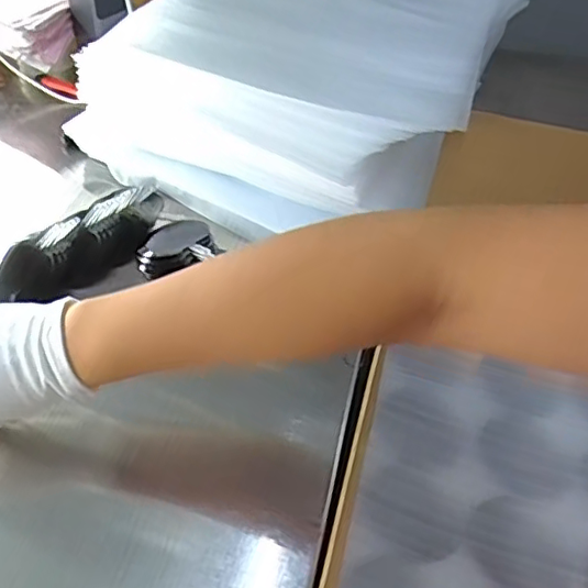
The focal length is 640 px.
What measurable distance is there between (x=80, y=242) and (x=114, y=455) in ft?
0.578

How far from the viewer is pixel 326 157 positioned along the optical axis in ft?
1.643

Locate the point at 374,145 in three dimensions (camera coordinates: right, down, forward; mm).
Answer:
(62, -117, 501)

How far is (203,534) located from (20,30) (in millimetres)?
579

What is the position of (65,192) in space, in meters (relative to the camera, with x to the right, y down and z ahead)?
(-0.289, -0.128, 0.777)

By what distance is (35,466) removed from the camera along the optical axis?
1.414ft

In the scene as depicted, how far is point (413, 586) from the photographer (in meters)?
0.404

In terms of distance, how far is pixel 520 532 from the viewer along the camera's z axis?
43.3 cm

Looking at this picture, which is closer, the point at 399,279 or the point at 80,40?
the point at 399,279

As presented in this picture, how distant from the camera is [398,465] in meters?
0.449

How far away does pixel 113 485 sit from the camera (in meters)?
0.464

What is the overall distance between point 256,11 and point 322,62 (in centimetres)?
11.1

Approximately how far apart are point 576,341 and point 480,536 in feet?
0.632

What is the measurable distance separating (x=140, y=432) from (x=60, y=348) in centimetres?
15.1

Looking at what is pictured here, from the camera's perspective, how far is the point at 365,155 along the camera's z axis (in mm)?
501

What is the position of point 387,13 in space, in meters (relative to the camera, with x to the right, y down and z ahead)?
(0.093, -0.283, 0.640)

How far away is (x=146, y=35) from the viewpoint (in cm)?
59.5

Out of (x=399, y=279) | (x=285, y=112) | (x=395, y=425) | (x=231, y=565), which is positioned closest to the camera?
(x=399, y=279)

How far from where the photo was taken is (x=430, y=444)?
18.25 inches

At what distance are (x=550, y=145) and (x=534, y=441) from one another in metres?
0.227

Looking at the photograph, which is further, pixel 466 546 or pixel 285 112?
pixel 285 112

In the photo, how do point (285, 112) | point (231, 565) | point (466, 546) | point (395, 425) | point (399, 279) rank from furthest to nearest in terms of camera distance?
point (285, 112) → point (395, 425) → point (466, 546) → point (231, 565) → point (399, 279)

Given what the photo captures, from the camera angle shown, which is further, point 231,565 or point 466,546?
point 466,546
